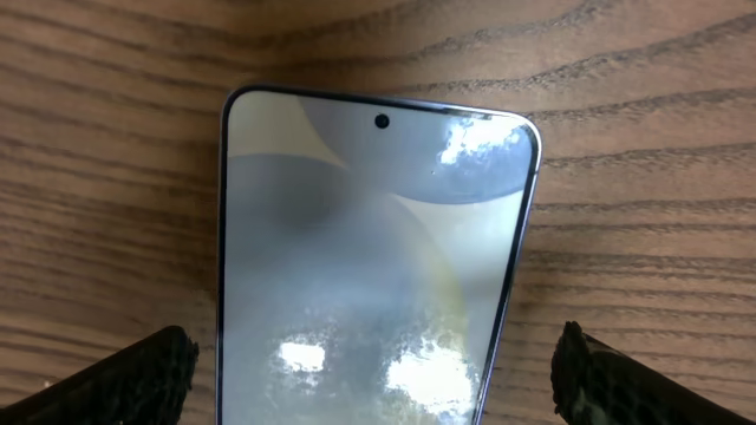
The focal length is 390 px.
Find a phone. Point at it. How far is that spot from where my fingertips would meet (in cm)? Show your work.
Where the fingertips would meet: at (375, 349), depth ≈ 9.5 cm
Phone: at (372, 247), depth ≈ 10.9 cm
Ahead = object depth - fingertip depth = 10.9 - 9.5 = 1.4 cm
Right of the fingertips ≈ -0.1 cm
Down from the fingertips ≈ -2.4 cm
Total distance = √(ahead² + right² + down²) = √(1.4² + (-0.1)² + (-2.4)²) = 2.8 cm
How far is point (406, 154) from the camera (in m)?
0.102
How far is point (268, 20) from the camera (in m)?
0.095
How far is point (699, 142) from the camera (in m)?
0.100
